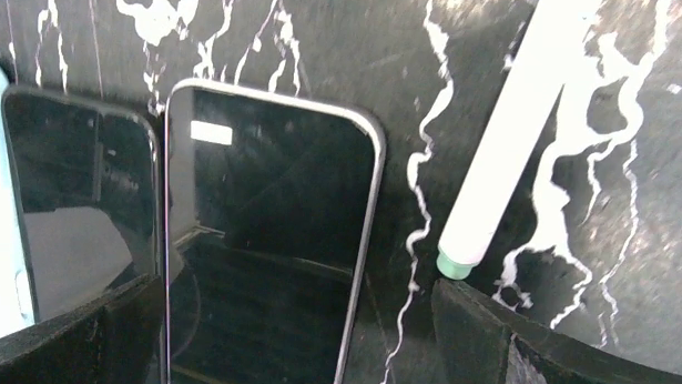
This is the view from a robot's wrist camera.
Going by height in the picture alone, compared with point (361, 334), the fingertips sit higher.
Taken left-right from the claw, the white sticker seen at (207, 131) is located 3cm to the left.
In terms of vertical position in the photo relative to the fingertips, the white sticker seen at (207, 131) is further up.
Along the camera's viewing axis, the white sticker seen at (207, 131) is 15cm out.
